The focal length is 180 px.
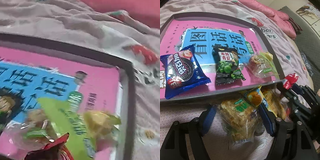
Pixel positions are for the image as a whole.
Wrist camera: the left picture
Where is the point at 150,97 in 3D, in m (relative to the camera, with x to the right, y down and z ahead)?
(0.110, 0.024, 0.269)

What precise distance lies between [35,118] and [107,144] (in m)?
0.08

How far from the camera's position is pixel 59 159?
0.09 metres

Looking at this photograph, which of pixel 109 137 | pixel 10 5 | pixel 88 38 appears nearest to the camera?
pixel 109 137

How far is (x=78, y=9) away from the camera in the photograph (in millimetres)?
597

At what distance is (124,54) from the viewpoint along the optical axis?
1.226 ft

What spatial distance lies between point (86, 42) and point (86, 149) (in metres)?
0.30

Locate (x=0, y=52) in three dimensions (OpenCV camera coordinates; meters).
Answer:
(-0.147, -0.059, 0.320)

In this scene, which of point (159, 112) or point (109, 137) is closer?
point (109, 137)

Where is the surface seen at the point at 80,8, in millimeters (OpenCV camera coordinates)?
(4, -253, 596)

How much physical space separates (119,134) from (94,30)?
28.3 cm

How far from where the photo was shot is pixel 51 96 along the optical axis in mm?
237

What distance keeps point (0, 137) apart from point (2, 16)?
1.284 feet

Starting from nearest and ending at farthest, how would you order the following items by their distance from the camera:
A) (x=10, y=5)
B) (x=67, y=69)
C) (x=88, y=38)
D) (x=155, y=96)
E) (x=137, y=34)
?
1. (x=155, y=96)
2. (x=67, y=69)
3. (x=88, y=38)
4. (x=137, y=34)
5. (x=10, y=5)

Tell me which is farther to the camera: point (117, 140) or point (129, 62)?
point (129, 62)

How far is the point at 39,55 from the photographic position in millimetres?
326

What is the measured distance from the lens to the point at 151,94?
0.27 m

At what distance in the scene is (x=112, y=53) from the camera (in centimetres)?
37.8

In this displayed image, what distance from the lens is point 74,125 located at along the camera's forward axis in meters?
0.16

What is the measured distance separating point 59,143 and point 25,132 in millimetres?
65

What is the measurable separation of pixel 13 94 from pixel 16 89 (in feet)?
0.10

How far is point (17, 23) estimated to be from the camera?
0.44 metres

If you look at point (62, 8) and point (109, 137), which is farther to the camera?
point (62, 8)
